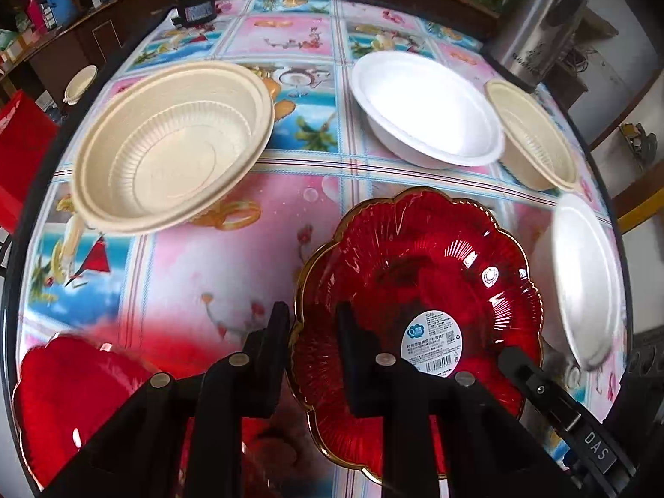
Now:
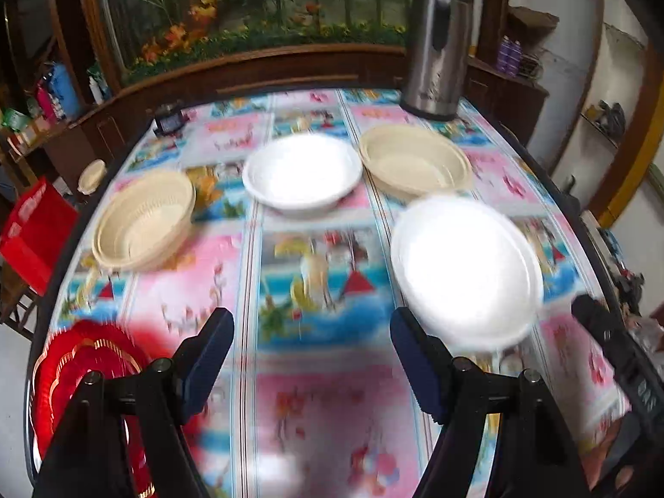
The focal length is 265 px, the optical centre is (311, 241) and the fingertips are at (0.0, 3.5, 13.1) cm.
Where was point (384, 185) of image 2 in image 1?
[513, 156]
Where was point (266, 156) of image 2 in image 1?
[375, 70]
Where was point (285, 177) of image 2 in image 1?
[403, 105]
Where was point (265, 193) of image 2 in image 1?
[384, 120]
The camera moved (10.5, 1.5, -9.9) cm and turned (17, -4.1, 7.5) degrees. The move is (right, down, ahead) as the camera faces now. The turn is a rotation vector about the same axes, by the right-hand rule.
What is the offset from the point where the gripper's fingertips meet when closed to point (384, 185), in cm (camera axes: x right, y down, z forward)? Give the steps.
In image 1: (513, 156)
Lens distortion: too large to triangulate
Depth ≈ 28.9 cm
Right of the camera ≈ 8.3 cm
Down from the camera ≈ -6.3 cm
From the fingertips = (right, down, depth) − fingertips = (8.3, -6.3, 28.9) − (0.0, 3.5, 13.1) = (8.3, -9.8, 15.8) cm
Between the fingers? no
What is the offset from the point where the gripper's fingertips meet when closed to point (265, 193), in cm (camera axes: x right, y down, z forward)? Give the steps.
In image 1: (384, 120)
Lens distortion: large, but it mostly cancels out here
With the camera's turn undone = (384, 120) rotated by (-17, 4.1, -7.5) degrees = (387, 196)
Parallax in x = 387 − 265 = 122 px
Pixels from centre = 387 − 311 = 76 px
Depth = (focal length × move right − pixels from centre × move ahead) ÷ parallax = (265 × 10.5 − 76 × (-9.9)) ÷ 122 = (2782.5 − (-752.4)) ÷ 122 = 3534.9 ÷ 122 = 29.0 cm
Right of the camera = (x − centre x) × depth ÷ focal length = (265 − 311) × 29.0 ÷ 265 = -5.0 cm
Down from the camera = (y − centre y) × depth ÷ focal length = (193 − 241) × 29.0 ÷ 265 = -5.3 cm
From the fingertips = (right, down, depth) − fingertips = (-5.0, -5.3, 29.0) − (0.0, 3.5, 13.1) = (-5.0, -8.8, 15.9) cm
Between the fingers? no
